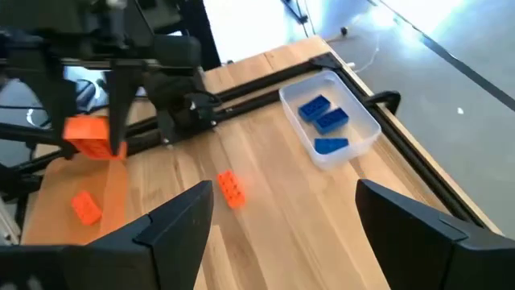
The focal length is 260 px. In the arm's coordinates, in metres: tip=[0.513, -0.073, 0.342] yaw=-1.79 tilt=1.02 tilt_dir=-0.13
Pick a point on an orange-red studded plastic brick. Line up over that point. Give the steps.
Orange-red studded plastic brick: pixel (228, 182)
Spot straight below the gripper: below the image
Error right in the image ≈ -0.116 m
Error up in the image ≈ 0.184 m
Image right, in the arm's axes = (cos(yaw), sin(yaw)) = (cos(-1.79), sin(-1.79)) = (-0.217, -0.976)
Image up, in the arm's axes = (-sin(yaw), cos(yaw)) = (0.976, -0.217)
Move = error right × image right + error up × image up = -0.116 × (-0.217, -0.976) + 0.184 × (0.976, -0.217) = (0.205, 0.073) m
Target = tip + move = (0.513, -0.073) + (0.205, 0.073) = (0.718, 0.000) m
Distance to move = √(0.205² + 0.073²) = 0.218 m
Lined up already (within 0.02 m)? 0.218 ≥ 0.02, so no
